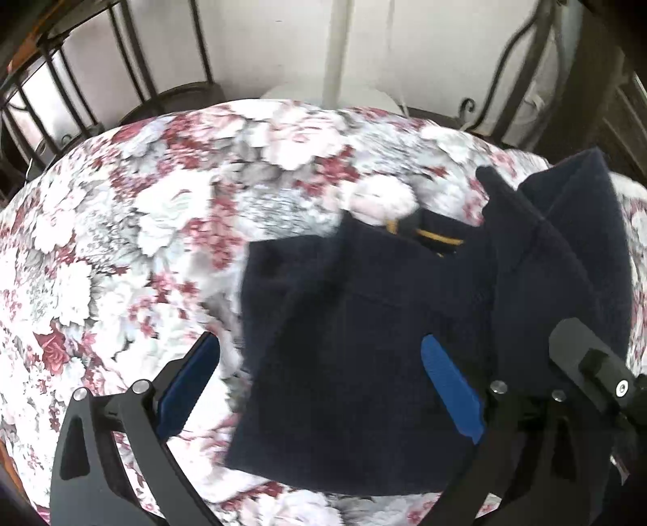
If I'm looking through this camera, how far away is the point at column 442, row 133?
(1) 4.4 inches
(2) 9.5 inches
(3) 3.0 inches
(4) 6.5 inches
(2) 9.5 inches
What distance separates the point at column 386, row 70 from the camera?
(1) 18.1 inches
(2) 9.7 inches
(1) 18.1 inches
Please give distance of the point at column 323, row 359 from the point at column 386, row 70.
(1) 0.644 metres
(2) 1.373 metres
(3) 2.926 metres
(1) 0.644 metres
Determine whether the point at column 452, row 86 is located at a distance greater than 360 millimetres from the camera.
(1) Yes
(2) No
(1) Yes
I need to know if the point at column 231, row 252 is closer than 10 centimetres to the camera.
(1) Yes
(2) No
(2) No
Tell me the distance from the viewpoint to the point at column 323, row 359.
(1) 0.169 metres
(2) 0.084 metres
(1) 0.169 metres
